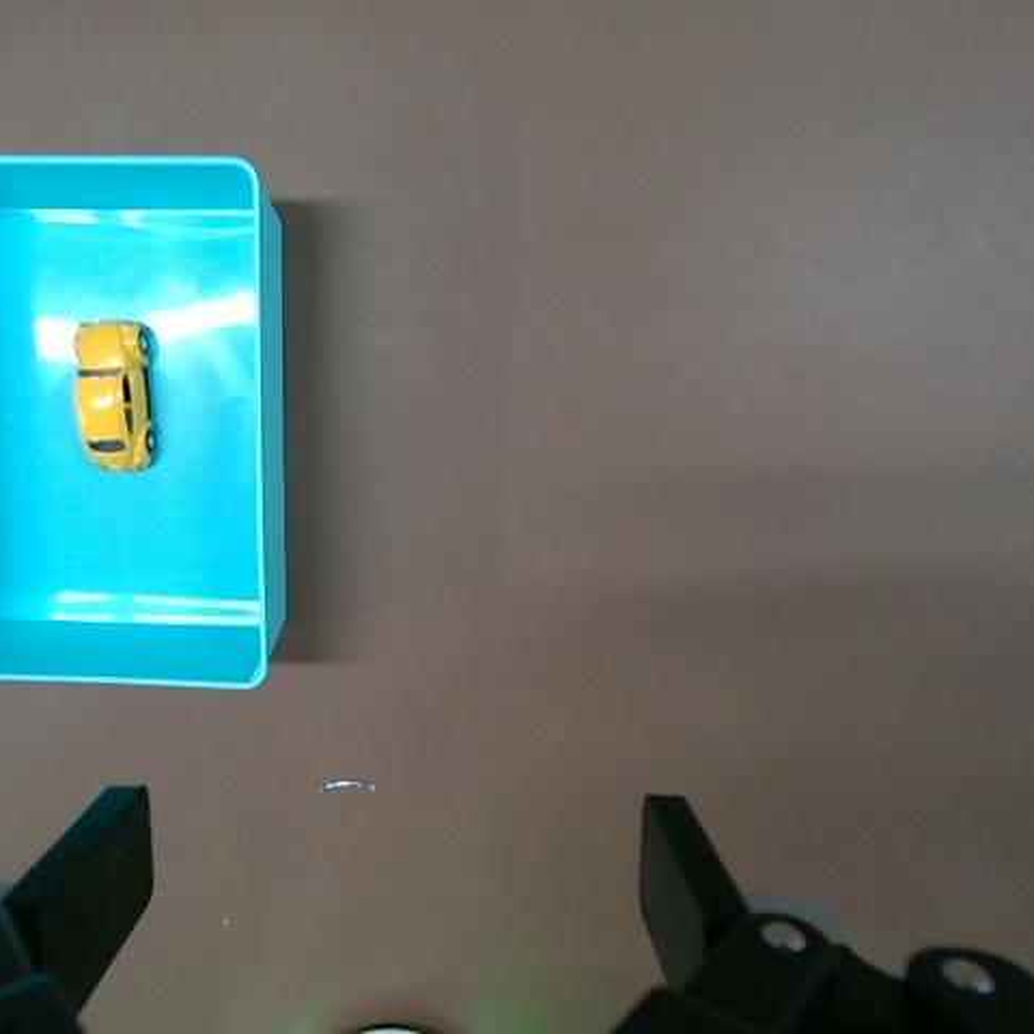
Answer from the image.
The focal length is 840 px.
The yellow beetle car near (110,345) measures 5 cm across.
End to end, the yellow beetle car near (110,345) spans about 10 cm.
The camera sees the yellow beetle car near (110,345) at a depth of 57 cm.
